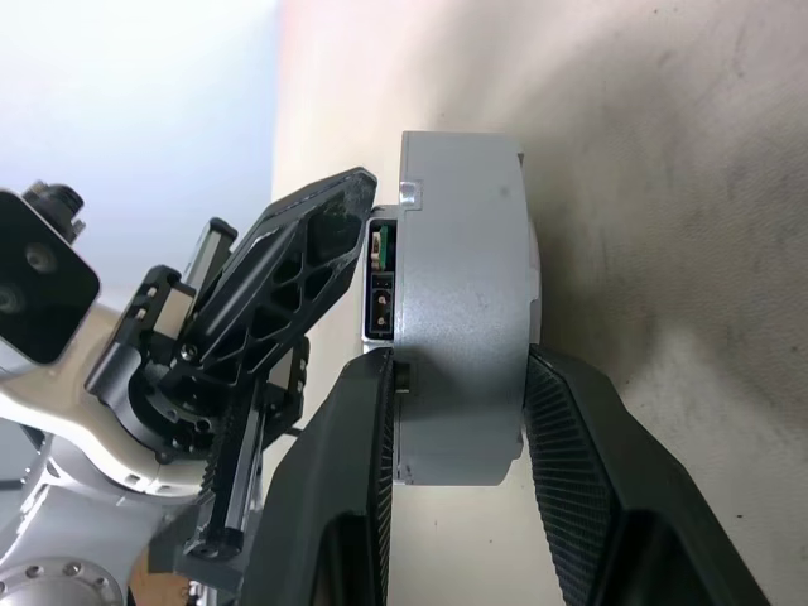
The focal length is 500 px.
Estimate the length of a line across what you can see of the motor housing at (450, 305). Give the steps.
Actual size ~ 7.4 cm
Edge pixels: (446, 484), (455, 132)
Apparent size = sqrt((455 - 446)**2 + (484 - 132)**2) = 352 px
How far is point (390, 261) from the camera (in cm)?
10.3
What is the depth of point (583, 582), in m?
0.066
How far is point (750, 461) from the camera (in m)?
0.088
